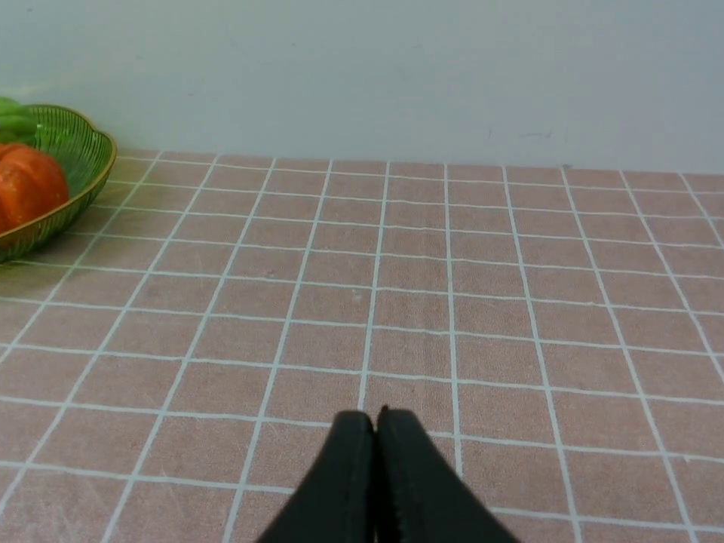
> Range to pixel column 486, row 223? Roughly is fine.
0.50 metres
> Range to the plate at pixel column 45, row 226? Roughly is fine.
0.42 metres
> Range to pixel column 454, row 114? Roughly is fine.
0.55 metres
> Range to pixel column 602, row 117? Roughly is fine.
0.55 metres
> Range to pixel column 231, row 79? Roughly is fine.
0.54 metres
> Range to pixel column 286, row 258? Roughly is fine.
0.45 metres
